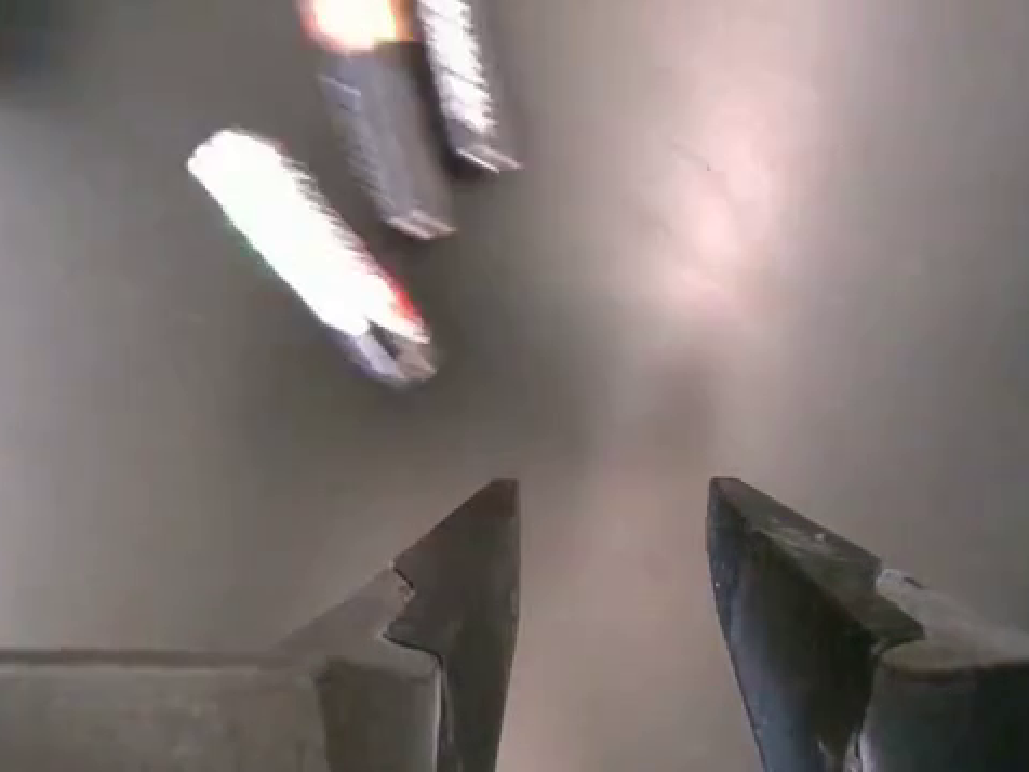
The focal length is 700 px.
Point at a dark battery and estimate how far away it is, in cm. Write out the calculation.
Pixel: (470, 83)
Opposite edges: (438, 89), (497, 77)
Span in pixels = √((497 - 438)² + (89 - 77)²) = 60 px
True span ≈ 1.2 cm
Distance = focal length × true span / span in pixels = 700 × 1.2 / 60 = 14.0 cm
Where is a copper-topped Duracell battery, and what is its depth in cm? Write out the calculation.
Pixel: (383, 130)
Opposite edges: (340, 125), (421, 102)
Span in pixels = √((421 - 340)² + (125 - 102)²) = 84 px
True span ≈ 1.6 cm
Distance = focal length × true span / span in pixels = 700 × 1.6 / 84 = 13.3 cm
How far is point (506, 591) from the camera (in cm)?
8.9
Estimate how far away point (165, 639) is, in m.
0.155
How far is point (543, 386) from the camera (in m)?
0.150
